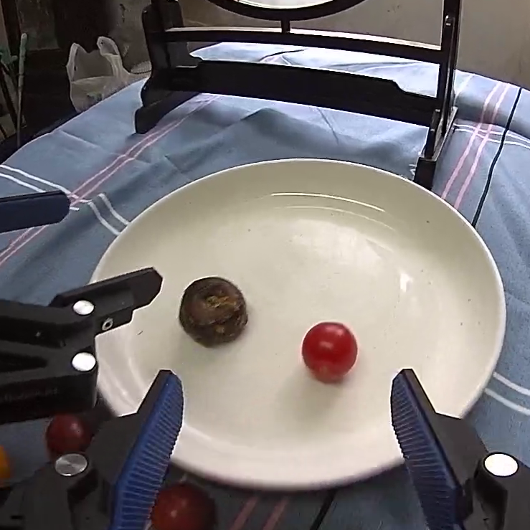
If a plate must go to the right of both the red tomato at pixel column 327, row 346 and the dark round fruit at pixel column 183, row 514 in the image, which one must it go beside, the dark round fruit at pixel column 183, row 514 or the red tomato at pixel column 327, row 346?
the red tomato
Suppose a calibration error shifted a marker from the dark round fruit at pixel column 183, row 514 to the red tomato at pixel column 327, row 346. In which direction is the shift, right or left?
right
